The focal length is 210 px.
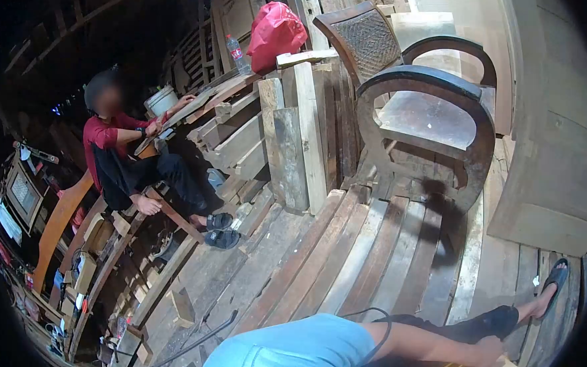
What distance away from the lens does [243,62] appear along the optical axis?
1.198 meters

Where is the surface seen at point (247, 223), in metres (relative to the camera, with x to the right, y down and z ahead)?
(-0.267, 0.234, 1.151)

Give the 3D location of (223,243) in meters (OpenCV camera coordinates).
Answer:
(-0.400, 0.349, 1.093)

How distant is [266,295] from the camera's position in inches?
28.23

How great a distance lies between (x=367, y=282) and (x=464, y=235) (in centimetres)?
47.6

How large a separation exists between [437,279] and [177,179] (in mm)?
1384

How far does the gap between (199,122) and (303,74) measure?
77.3 centimetres

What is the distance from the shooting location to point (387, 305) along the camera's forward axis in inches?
20.19

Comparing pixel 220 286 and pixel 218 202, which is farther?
pixel 218 202

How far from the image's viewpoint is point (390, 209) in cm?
75.3

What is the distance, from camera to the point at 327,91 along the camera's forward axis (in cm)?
83.4

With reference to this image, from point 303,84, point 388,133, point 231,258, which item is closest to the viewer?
point 388,133

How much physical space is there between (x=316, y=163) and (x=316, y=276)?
1.610 feet

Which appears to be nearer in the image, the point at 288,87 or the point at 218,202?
the point at 288,87

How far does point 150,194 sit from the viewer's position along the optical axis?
91.5 centimetres

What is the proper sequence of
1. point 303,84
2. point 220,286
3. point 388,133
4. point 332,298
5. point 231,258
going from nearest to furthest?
point 332,298 → point 388,133 → point 303,84 → point 220,286 → point 231,258

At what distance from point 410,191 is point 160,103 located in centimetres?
190.7

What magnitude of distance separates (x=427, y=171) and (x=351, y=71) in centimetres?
65.2

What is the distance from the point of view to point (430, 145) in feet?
1.883

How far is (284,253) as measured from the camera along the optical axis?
3.161 ft

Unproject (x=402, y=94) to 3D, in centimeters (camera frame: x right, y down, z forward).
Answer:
(51.5, -41.8, 80.2)

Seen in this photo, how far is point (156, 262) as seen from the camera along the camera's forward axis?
3.882 ft

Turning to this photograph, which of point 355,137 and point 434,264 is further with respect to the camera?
point 355,137
